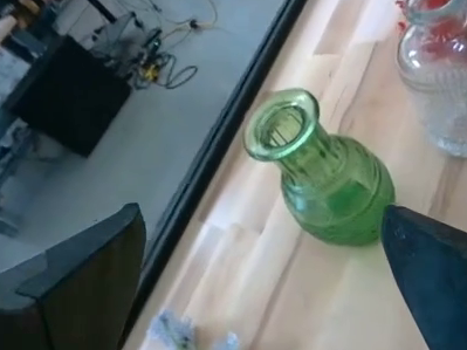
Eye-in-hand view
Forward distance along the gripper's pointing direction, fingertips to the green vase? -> 12.6 centimetres
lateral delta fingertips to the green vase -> 4.8 centimetres right
